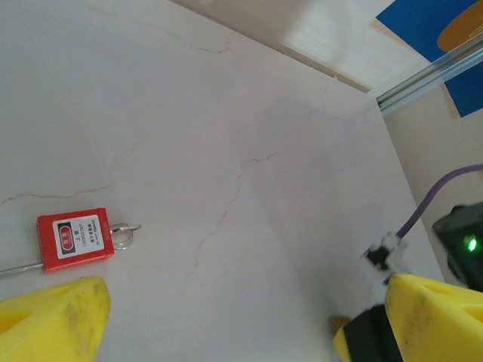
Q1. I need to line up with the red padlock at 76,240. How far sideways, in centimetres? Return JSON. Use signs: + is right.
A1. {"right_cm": -12.1}

